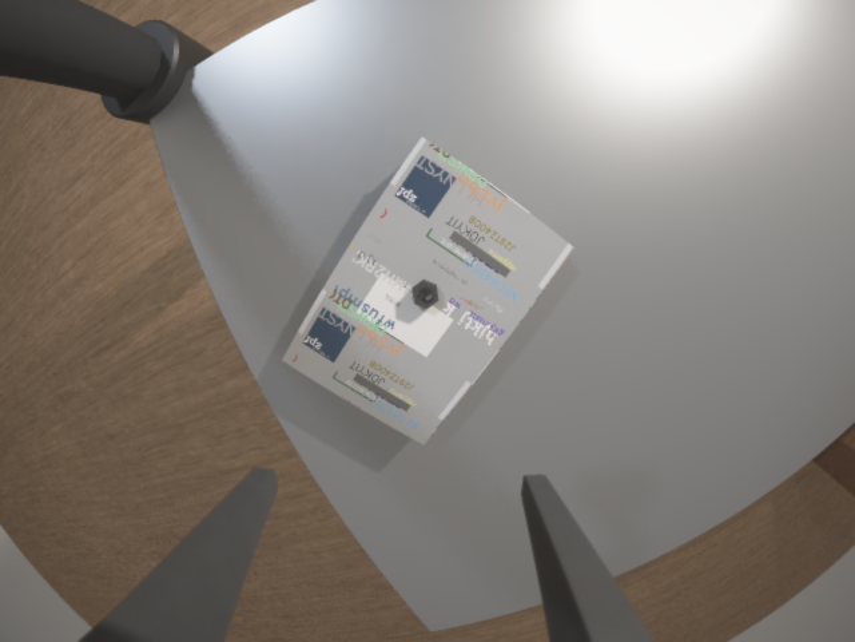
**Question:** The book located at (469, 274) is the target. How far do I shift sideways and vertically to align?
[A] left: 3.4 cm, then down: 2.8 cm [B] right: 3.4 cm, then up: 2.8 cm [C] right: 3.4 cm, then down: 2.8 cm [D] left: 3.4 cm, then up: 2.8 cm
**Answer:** [B] right: 3.4 cm, then up: 2.8 cm

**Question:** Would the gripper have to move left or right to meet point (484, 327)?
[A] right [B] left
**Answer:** [A] right

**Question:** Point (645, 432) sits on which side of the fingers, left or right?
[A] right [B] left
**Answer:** [A] right

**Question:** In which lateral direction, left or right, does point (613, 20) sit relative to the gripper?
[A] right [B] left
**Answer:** [A] right

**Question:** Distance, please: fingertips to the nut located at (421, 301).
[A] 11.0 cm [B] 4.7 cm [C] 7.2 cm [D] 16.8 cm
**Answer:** [D] 16.8 cm

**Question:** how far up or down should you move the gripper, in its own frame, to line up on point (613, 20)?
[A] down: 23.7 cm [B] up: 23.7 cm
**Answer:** [B] up: 23.7 cm

